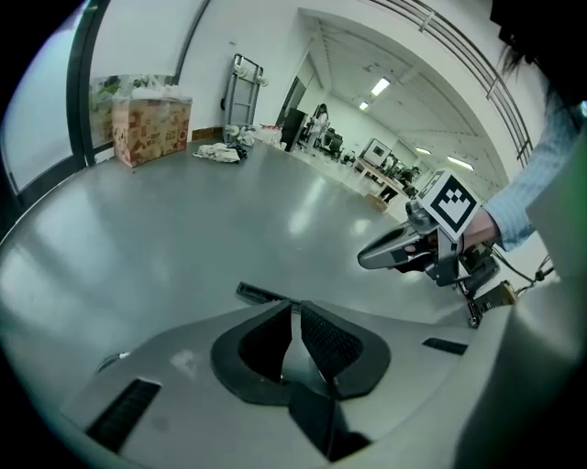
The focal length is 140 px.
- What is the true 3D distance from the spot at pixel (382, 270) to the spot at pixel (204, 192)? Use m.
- approximately 1.371m
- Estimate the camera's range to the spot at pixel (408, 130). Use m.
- approximately 3.928m
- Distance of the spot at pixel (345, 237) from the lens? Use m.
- approximately 1.043m
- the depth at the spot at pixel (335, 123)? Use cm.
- approximately 524.9cm
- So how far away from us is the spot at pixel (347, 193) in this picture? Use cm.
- approximately 189.2cm
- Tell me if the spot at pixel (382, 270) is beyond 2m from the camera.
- no
